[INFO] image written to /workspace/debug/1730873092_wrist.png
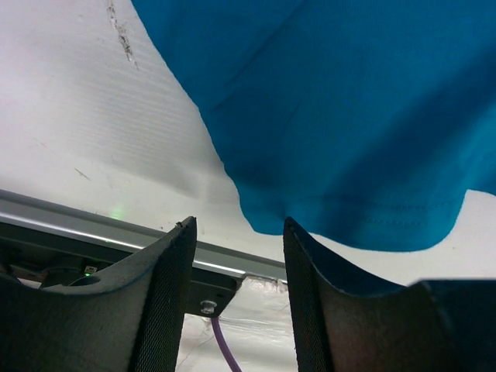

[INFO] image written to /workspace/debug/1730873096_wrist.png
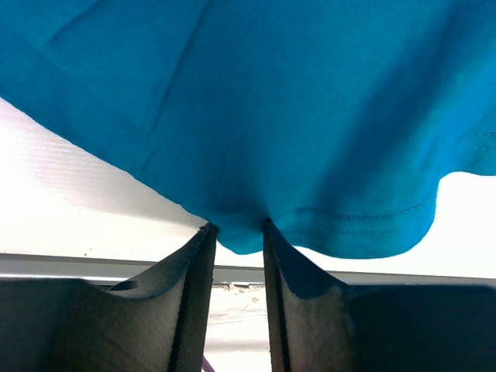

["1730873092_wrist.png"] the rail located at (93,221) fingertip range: 9.9 cm
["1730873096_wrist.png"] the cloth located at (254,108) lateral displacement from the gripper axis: right by 0.9 cm
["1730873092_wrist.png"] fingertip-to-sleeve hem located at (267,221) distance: 2.3 cm
